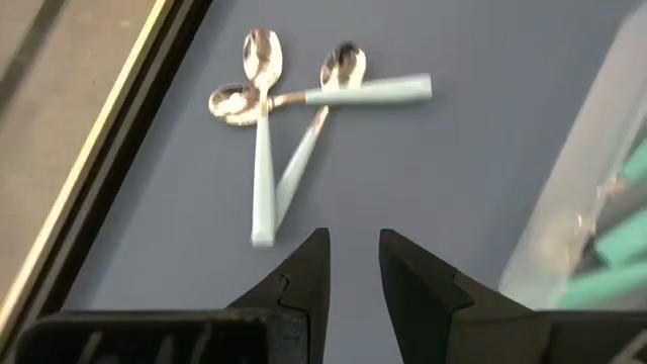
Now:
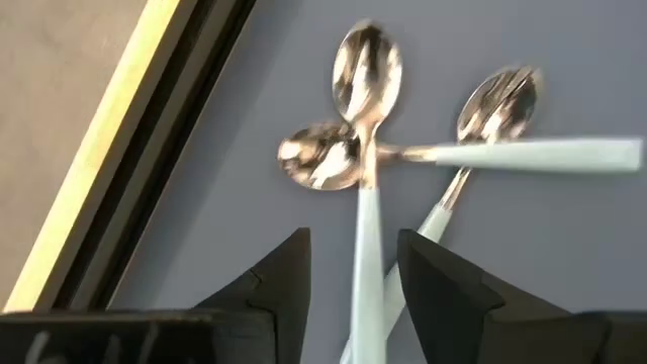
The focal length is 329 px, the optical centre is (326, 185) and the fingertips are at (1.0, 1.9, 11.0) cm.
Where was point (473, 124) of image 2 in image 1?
[329, 77]
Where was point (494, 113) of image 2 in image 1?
[341, 69]
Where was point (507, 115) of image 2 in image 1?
[349, 70]
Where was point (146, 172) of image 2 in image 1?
[133, 116]
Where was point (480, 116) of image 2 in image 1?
[332, 72]
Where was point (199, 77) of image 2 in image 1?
[169, 56]
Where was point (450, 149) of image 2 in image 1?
[315, 93]
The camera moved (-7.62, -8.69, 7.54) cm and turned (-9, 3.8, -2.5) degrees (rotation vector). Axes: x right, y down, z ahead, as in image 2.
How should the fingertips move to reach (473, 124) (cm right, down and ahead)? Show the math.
Match in image 1: (329, 77)
Lens distortion: small
With the camera's turn undone = (329, 77) rotated by (9, -3.8, 2.5) degrees = (313, 16)
Shift in x = 313 − 473 = -160 px
Pixels from centre = 313 − 326 = -13 px
Depth = (focal length × move right − pixels from centre × move ahead) ÷ shift = (329 × (-7.62) − (-13) × 7.54) ÷ (-160) = (-2506.98 − (-98.02)) ÷ (-160) = -2408.96 ÷ (-160) = 15.1 cm
Right of the camera = (x − centre x) × depth ÷ focal length = (473 − 326) × 15.1 ÷ 329 = 6.7 cm
Down from the camera = (y − centre y) × depth ÷ focal length = (124 − 185) × 15.1 ÷ 329 = -2.8 cm
Offset = (right, down, depth) − fingertips = (6.7, -2.8, 15.1) − (1.0, 1.9, 11.0) = (5.7, -4.7, 4.1) cm
If I closed now, would that point be between the fingertips? no
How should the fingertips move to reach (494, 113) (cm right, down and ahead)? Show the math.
Match in image 1: (341, 69)
Lens distortion: small
With the camera's turn undone = (341, 69) rotated by (9, -3.8, 2.5) degrees = (326, 8)
Shift in x = 326 − 494 = -168 px
Pixels from centre = 326 − 326 = 0 px
Depth = (focal length × move right − pixels from centre × move ahead) ÷ shift = (329 × (-7.62) − 0 × 7.54) ÷ (-168) = (-2506.98 − 0) ÷ (-168) = -2506.98 ÷ (-168) = 14.9 cm
Right of the camera = (x − centre x) × depth ÷ focal length = (494 − 326) × 14.9 ÷ 329 = 7.6 cm
Down from the camera = (y − centre y) × depth ÷ focal length = (113 − 185) × 14.9 ÷ 329 = -3.3 cm
Offset = (right, down, depth) − fingertips = (7.6, -3.3, 14.9) − (1.0, 1.9, 11.0) = (6.6, -5.2, 3.9) cm
If I closed now, would that point be between the fingertips? no
